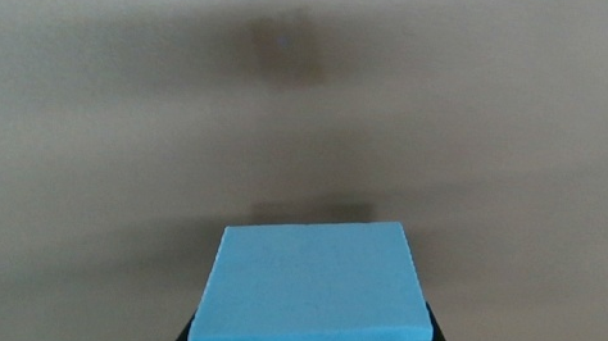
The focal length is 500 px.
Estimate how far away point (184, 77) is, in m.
0.176
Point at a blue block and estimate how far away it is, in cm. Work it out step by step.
Pixel: (311, 331)
Endpoints: (190, 330), (431, 330)
Size in pixels = 431 - 190 = 241 px
Physical size ≈ 5.8 cm
Depth = focal length · physical size / size in pixels = 500 · 5.8 / 241 = 12.0 cm
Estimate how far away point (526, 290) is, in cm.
21.7
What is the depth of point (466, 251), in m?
0.208
